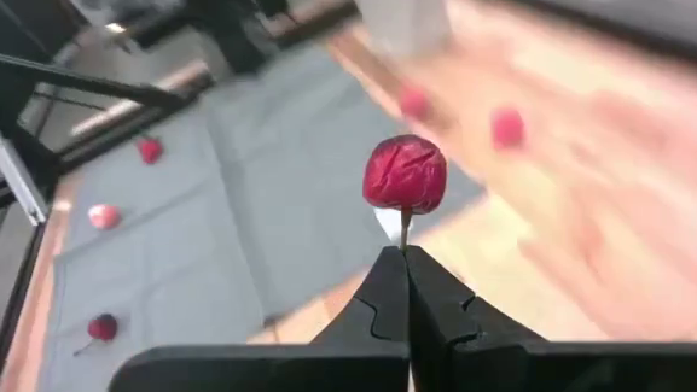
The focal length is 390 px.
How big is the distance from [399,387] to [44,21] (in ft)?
16.379

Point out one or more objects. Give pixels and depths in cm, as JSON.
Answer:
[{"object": "red cherry", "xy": [405, 173], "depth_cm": 11.1}]

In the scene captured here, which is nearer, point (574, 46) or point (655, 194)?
point (655, 194)

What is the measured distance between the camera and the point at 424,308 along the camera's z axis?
0.074 metres

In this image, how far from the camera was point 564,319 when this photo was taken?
25.4 cm

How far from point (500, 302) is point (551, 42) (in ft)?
1.105

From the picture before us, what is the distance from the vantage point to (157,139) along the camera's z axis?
0.621 m

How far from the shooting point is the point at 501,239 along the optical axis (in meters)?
0.308

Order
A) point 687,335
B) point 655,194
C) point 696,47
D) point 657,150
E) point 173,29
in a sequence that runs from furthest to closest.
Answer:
point 173,29 → point 696,47 → point 657,150 → point 655,194 → point 687,335

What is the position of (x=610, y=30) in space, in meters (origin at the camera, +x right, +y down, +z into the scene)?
(0.293, -0.185, 0.422)

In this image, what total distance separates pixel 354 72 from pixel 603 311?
0.425 metres

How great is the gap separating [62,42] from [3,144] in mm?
4330

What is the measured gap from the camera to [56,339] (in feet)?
1.317

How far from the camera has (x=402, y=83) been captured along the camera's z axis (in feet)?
1.626

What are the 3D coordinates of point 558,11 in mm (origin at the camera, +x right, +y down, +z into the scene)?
(264, -232, 476)

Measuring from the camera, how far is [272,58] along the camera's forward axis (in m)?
0.666

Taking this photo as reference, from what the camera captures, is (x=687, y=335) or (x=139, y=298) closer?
(x=687, y=335)

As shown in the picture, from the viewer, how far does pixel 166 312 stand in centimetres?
37.6
